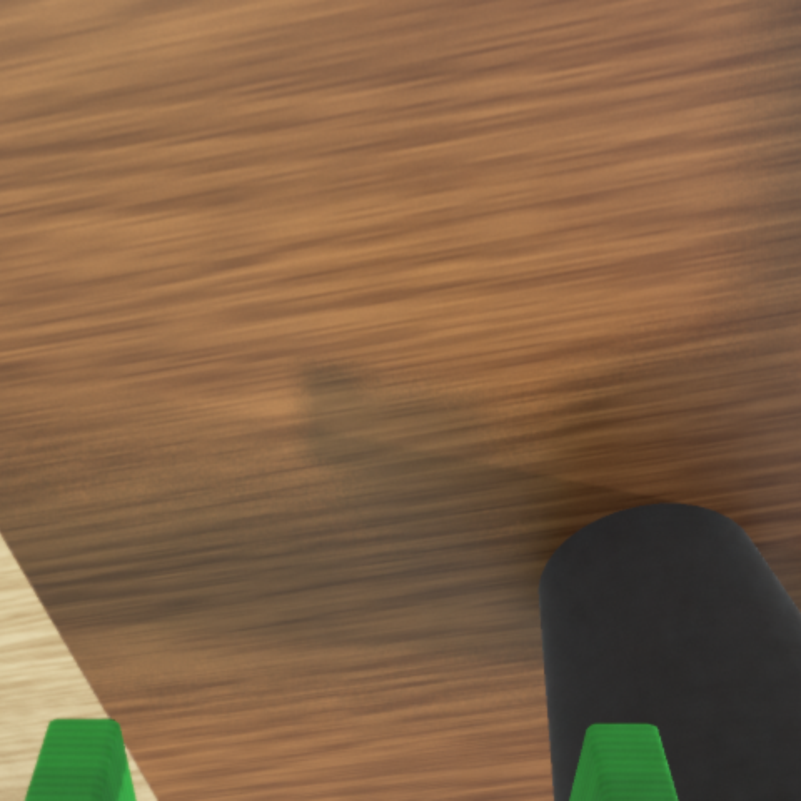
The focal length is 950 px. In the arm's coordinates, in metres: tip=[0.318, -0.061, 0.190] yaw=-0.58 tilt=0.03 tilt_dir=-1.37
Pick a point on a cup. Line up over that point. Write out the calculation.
Cup: pixel (701, 664)
Where the gripper would land: (347, 359)
Offset right in the picture: about 0.068 m
Offset up in the picture: about -0.037 m
Picture right, in the arm's axes = (cos(yaw), sin(yaw)) = (cos(-0.58), sin(-0.58)) = (0.836, -0.548)
Picture up, in the arm's axes = (-sin(yaw), cos(yaw)) = (0.548, 0.836)
Move = offset right * picture right + offset up * picture up = 0.068 * (0.836, -0.548) + (-0.037) * (0.548, 0.836) = (0.037, -0.068) m
Goal = tip + move = (0.318, -0.061) + (0.037, -0.068) = (0.355, -0.129) m
Distance to move = sqrt(0.037^2 + (-0.068)^2) = 0.077 m
Lined up to begin with (within 0.02 m)? 0.077 >= 0.02, so no
